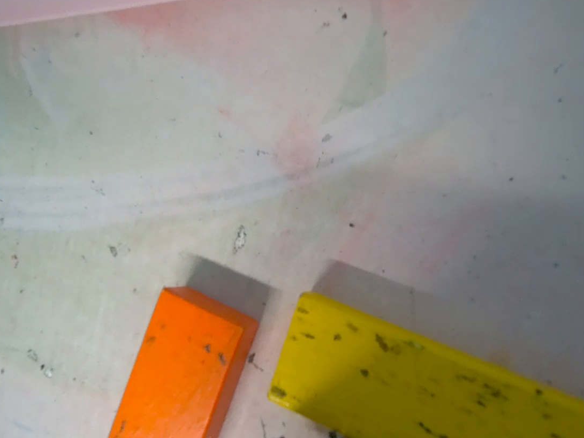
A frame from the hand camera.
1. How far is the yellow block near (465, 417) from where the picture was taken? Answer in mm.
~84 millimetres
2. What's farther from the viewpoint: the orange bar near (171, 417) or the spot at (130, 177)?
the spot at (130, 177)
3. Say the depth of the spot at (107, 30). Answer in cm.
~14.3 centimetres
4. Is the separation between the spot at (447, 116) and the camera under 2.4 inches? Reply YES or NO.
NO
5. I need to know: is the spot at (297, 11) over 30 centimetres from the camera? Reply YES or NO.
NO
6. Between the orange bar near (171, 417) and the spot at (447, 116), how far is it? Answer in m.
~0.116 metres
